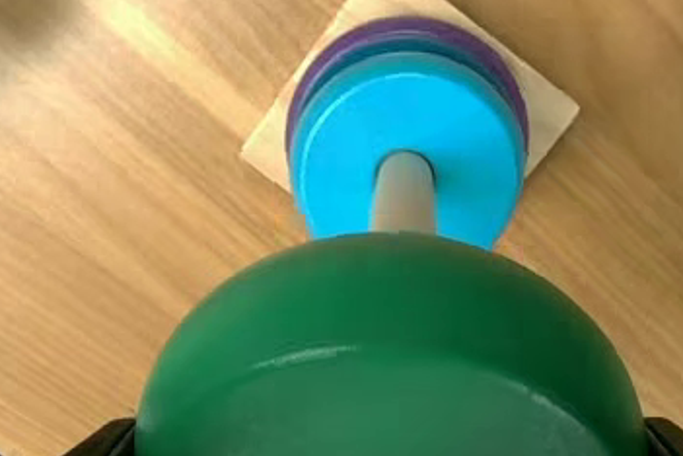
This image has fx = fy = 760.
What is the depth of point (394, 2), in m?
0.24
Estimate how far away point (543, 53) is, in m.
0.27
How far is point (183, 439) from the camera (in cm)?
8.0
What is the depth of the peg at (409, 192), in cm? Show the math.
Physical span ~ 1.4 cm
Edge pixels: (374, 191), (434, 194)
Span in the image = sqrt((434 - 374)**2 + (194 - 191)**2) = 60 px
Depth = focal length * physical span / span in the image = 760 * 1.4 / 60 = 17.7 cm
